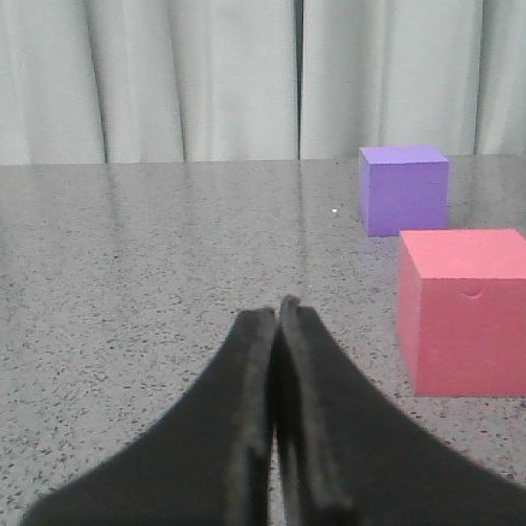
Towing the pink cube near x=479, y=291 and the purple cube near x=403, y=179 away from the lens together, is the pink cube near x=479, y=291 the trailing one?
Yes

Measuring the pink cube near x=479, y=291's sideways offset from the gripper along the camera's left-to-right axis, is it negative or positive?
Positive

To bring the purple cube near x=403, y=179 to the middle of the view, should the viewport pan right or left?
Right

